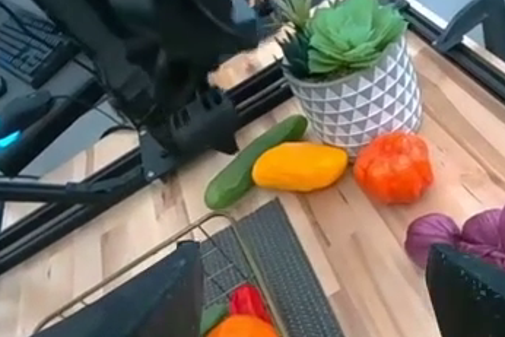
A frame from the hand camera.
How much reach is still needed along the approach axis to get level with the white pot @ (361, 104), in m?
0.374 m
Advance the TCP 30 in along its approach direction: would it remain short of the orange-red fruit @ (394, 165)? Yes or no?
no
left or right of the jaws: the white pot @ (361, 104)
right
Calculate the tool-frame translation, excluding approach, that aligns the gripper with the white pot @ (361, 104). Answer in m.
right 0.075 m, then down 0.040 m
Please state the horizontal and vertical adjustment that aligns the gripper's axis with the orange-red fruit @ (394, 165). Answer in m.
right 0.104 m, then down 0.092 m
